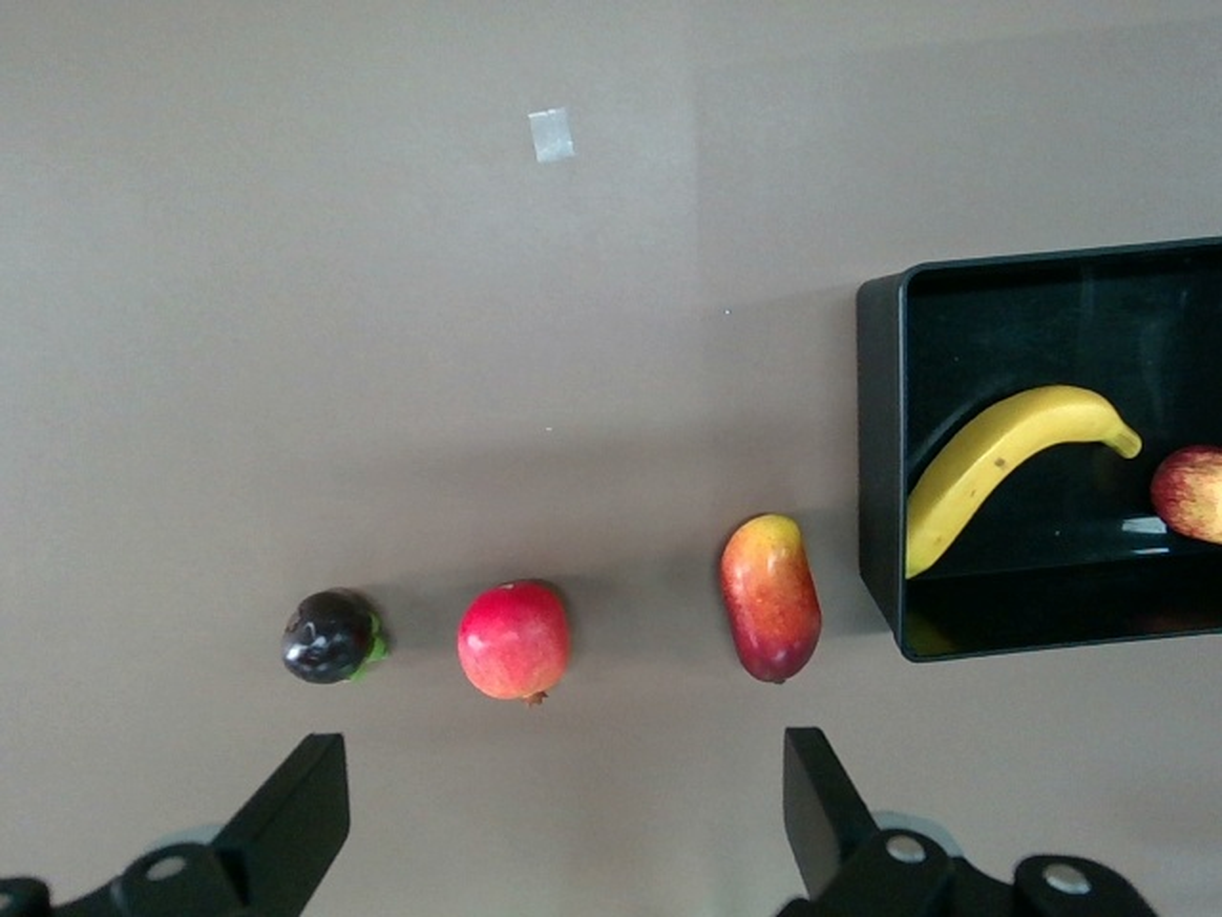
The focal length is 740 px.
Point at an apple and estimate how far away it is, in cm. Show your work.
Position in the image: (1194, 493)
Edges: (1185, 449), (1185, 535)
Apparent span = 535 - 449 = 86 px
True span ≈ 5.9 cm
Depth = focal length · true span / apparent span = 740 · 5.9 / 86 = 50.8 cm
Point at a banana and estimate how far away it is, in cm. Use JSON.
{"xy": [993, 469], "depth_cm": 49.1}
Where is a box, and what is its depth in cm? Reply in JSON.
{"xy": [879, 461], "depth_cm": 47.9}
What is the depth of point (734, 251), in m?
0.49
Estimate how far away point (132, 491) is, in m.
0.52
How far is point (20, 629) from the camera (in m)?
0.54
